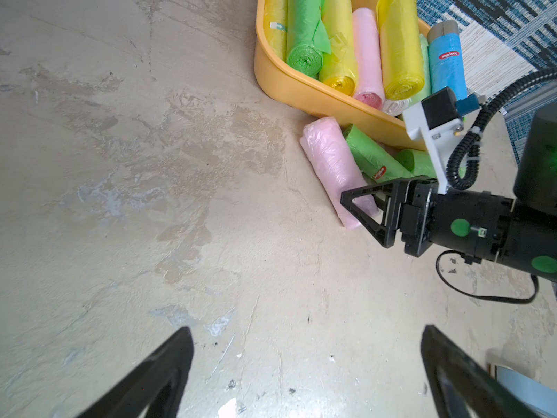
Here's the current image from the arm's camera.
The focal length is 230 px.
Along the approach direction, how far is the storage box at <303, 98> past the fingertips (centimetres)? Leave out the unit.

26

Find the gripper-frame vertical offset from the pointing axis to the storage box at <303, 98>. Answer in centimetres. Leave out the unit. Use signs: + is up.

+7

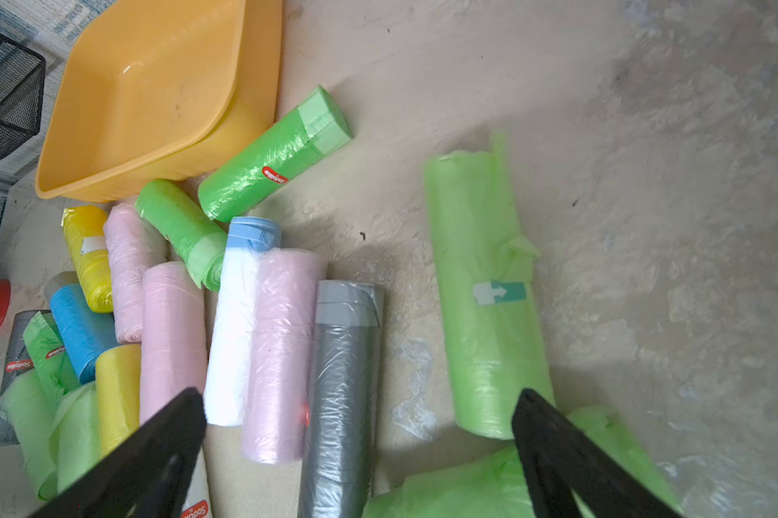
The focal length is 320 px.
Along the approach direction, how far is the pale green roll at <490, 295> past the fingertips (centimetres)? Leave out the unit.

7

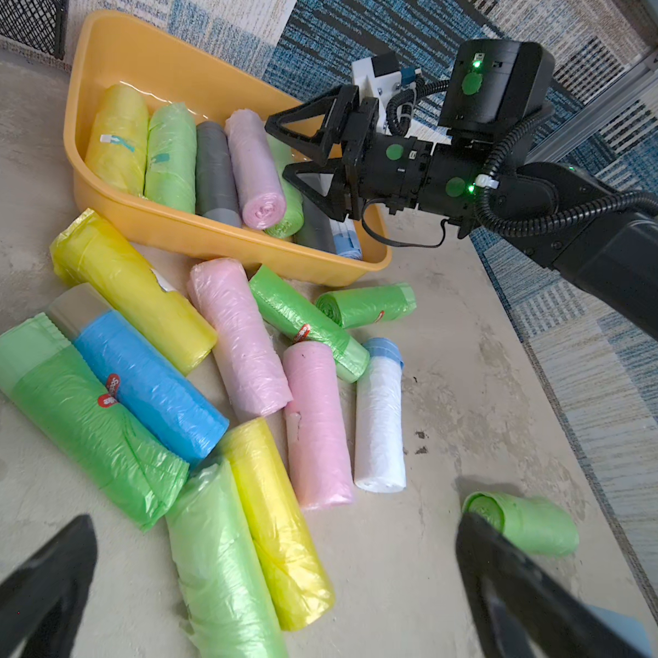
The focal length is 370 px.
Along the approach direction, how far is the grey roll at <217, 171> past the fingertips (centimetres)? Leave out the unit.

33

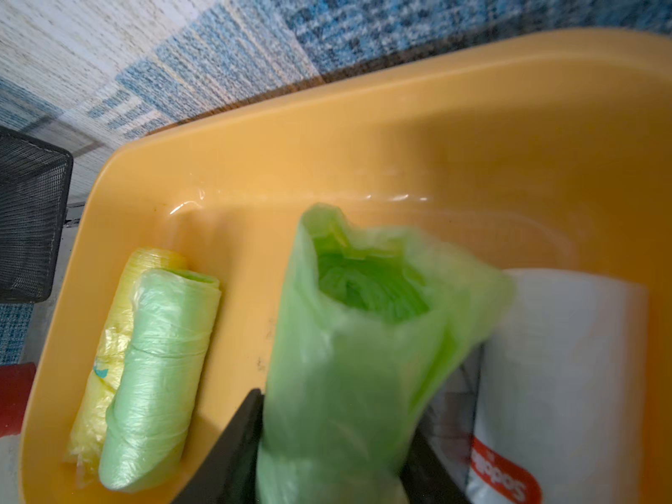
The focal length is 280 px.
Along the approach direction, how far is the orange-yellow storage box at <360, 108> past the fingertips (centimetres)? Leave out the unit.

6

